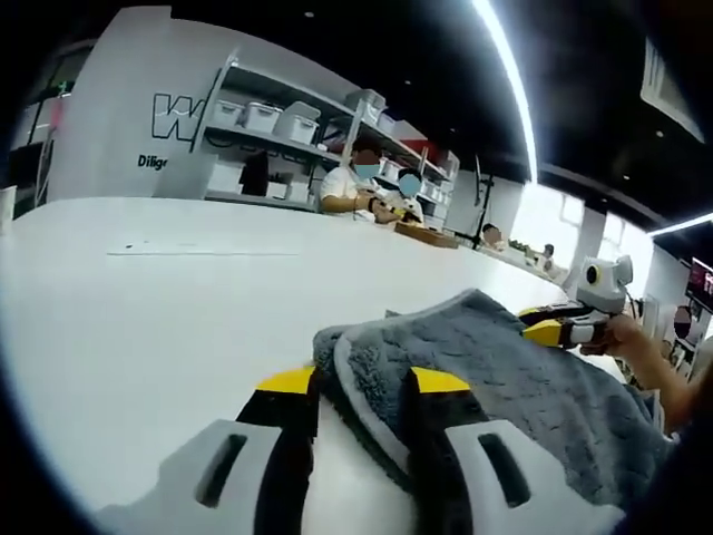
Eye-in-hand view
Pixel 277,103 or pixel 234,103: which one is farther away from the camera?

pixel 277,103

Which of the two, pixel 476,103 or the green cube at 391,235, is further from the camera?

I can't spot any green cube.

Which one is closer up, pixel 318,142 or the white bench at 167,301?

the white bench at 167,301

